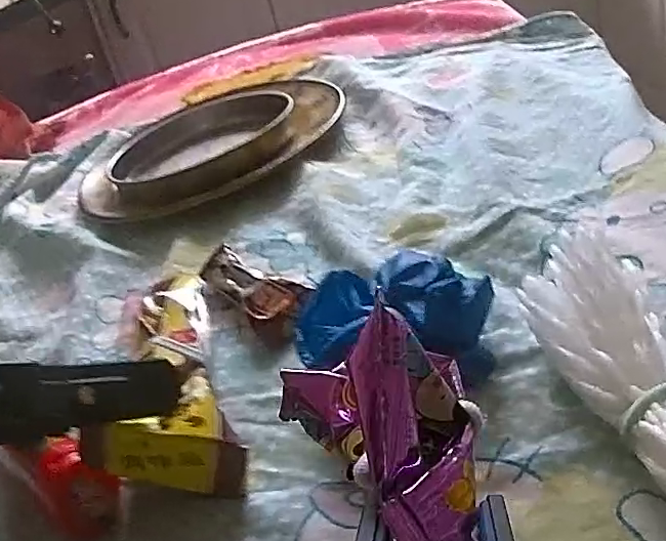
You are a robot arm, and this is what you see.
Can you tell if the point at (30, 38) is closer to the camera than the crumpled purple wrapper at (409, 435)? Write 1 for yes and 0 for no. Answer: 0
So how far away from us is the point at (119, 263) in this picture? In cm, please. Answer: It's roughly 34.5 cm from the lens.
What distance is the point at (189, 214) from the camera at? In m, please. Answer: Close to 0.369 m.
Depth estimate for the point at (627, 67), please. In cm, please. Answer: It's about 140.3 cm away.
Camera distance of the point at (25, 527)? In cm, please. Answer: That's 21.3 cm.
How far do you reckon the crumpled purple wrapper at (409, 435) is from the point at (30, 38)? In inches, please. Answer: Just about 64.8 in.
